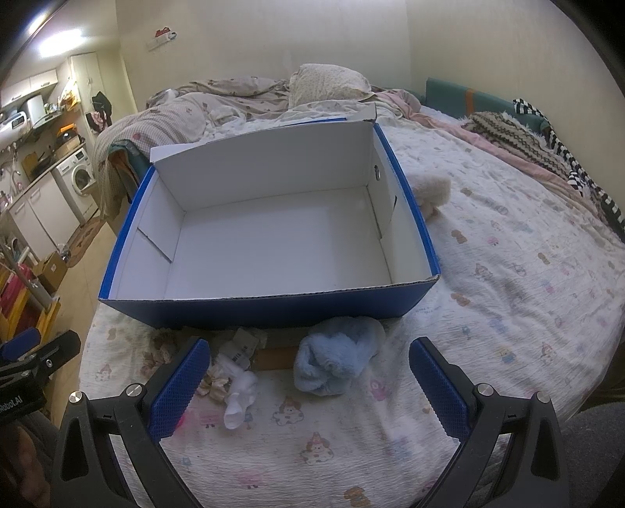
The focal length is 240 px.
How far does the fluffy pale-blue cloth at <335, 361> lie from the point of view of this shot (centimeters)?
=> 18 cm.
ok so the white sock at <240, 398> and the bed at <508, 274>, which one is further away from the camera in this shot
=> The bed.
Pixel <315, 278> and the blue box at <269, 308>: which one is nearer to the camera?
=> The blue box at <269, 308>.
